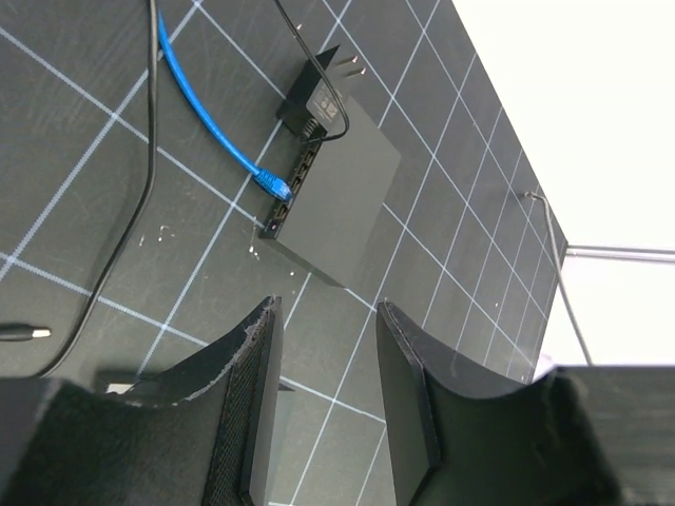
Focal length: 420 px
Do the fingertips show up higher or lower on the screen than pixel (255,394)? Higher.
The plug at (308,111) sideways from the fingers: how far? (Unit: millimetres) Left 19 mm.
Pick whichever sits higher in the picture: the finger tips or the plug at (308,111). The plug at (308,111).
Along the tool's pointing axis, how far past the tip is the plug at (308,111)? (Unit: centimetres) Approximately 21.7 cm.
